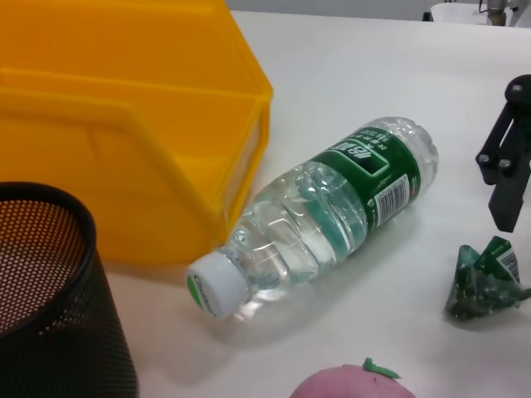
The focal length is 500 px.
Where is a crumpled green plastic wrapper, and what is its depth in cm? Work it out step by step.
Location: (481, 283)
Opposite edges: (469, 246), (492, 313)
Apparent span = √((492 − 469)² + (313 − 246)²) = 71 px
Actual span ≈ 3.6 cm
Depth = focal length × actual span / apparent span = 500 × 3.6 / 71 = 25.4 cm
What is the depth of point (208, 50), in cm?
33.6
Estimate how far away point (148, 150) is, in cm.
23.6
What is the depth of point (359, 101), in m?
0.461
